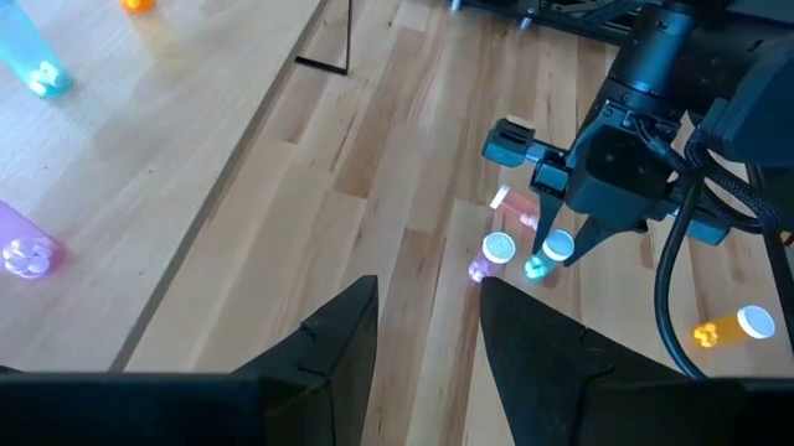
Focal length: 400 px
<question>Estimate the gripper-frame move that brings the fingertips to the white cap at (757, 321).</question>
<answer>11.6 inches right, 5.4 inches down, 7.7 inches forward.</answer>
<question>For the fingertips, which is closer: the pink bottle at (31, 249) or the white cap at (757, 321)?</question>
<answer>The pink bottle.</answer>
